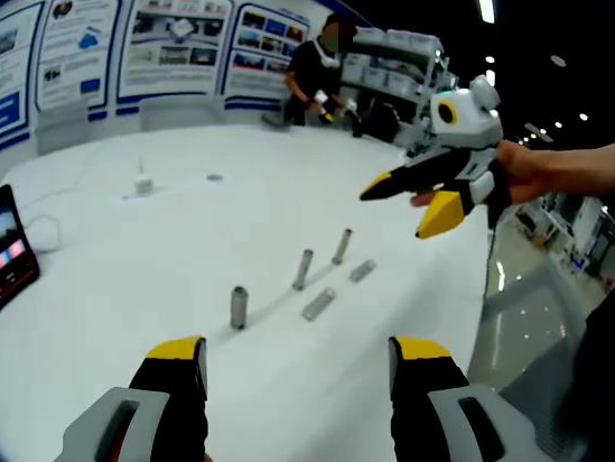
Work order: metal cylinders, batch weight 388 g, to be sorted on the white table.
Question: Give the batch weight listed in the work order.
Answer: The listed batch weight is 388 g.

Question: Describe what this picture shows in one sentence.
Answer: A white table holds several small metal pieces, with black and yellow gripper jaws in the foreground, a hand holding a similar gripper on the right, and posters and a person in the background.

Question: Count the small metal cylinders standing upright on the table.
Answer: There are three upright metal cylinders.

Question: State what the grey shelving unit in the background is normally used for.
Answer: Storing items

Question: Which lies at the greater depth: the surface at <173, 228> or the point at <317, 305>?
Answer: surface at <173, 228>

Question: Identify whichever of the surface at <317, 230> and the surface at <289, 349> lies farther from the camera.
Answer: surface at <317, 230>

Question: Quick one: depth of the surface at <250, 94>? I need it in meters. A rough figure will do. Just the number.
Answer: 2.14

